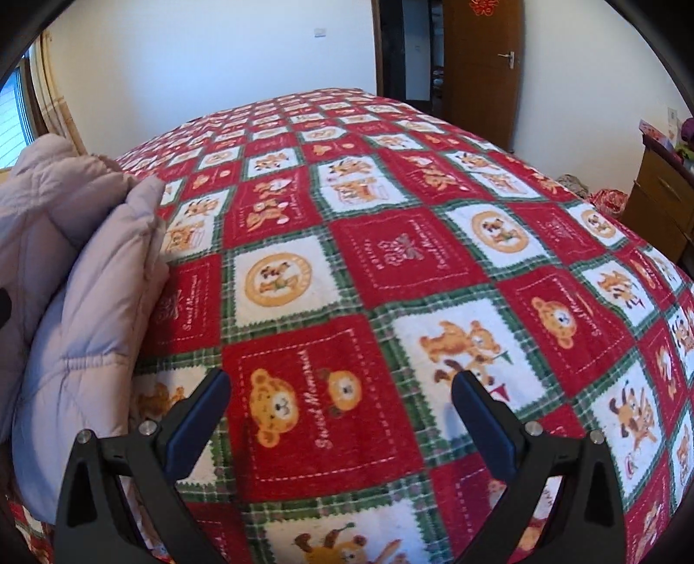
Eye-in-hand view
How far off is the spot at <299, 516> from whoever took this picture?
Somewhere near 93mm.

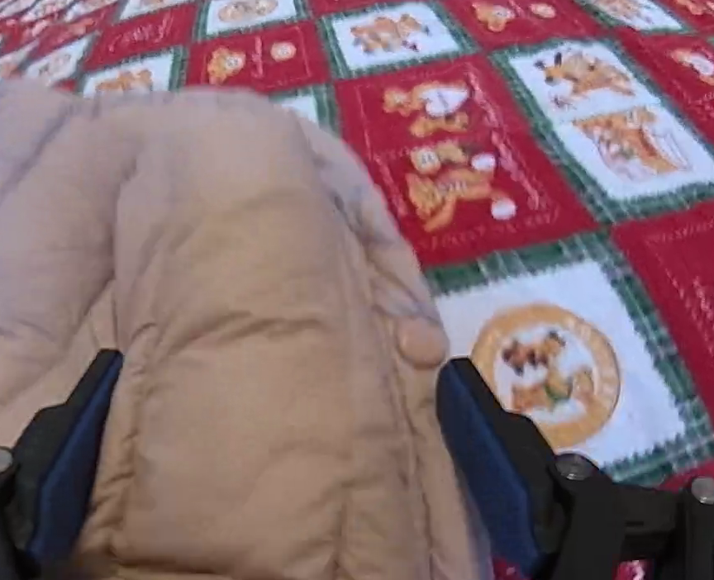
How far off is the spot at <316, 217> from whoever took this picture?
Somewhere near 115mm.

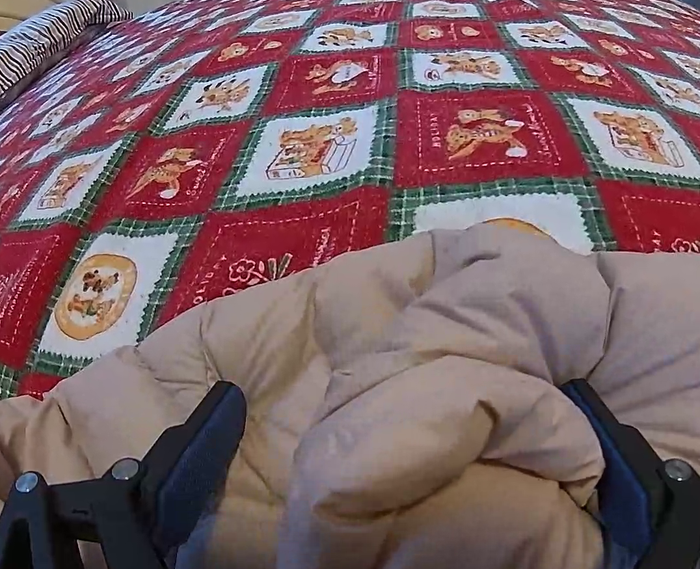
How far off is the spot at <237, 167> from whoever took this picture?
Somewhere near 217mm.

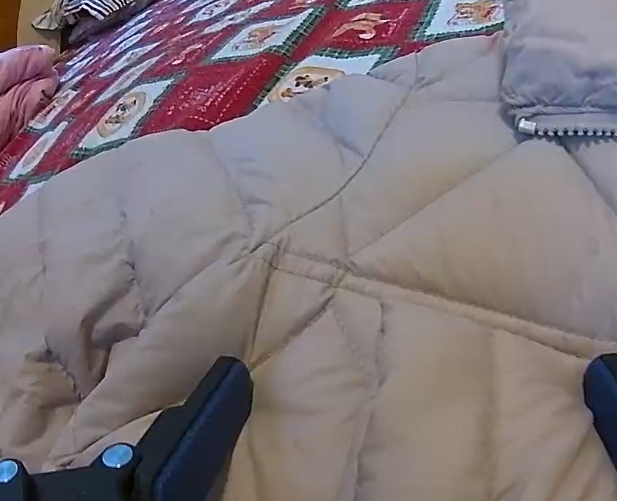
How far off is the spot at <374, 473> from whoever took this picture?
Somewhere near 93mm.

